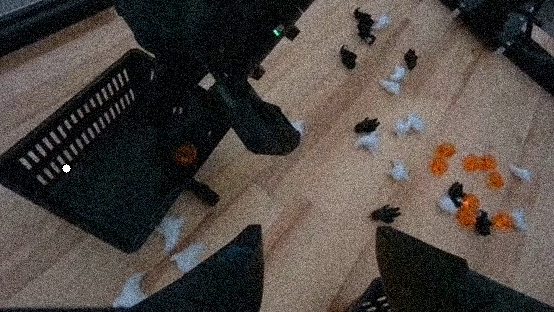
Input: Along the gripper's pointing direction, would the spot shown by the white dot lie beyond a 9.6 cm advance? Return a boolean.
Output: true
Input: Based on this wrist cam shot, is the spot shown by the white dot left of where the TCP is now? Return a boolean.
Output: true
